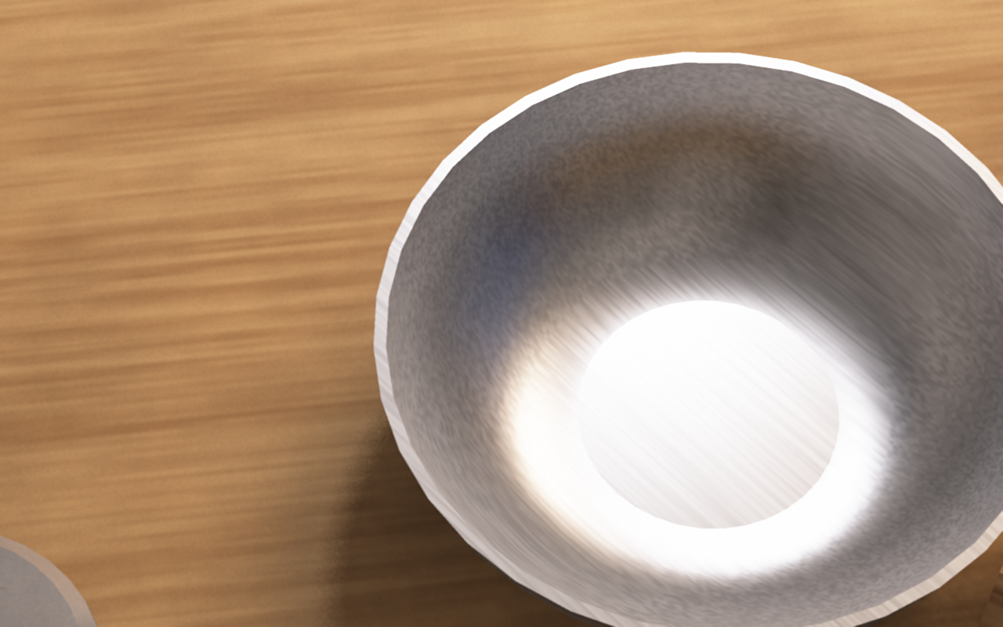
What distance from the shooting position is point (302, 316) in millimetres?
644

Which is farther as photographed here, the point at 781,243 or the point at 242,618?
the point at 781,243

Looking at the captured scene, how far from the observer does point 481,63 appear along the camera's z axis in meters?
0.69

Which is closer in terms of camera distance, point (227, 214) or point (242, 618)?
point (242, 618)

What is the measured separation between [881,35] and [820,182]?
74 millimetres

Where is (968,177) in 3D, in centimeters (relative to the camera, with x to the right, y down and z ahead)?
(12.0, -3.5, 61.3)

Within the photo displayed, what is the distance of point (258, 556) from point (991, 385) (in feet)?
0.62

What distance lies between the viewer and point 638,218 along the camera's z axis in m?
0.65

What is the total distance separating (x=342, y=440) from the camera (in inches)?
24.56

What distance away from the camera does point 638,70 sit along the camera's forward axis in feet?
2.06

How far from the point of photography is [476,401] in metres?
0.61

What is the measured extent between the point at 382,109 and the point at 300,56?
31 mm

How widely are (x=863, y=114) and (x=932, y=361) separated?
67mm

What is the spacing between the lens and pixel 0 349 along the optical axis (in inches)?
25.17

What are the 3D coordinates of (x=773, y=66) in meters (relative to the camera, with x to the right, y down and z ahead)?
(0.071, -0.065, 0.628)

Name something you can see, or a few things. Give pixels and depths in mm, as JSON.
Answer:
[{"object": "bowl", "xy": [704, 346], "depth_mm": 633}]

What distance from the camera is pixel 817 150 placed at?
2.092 feet
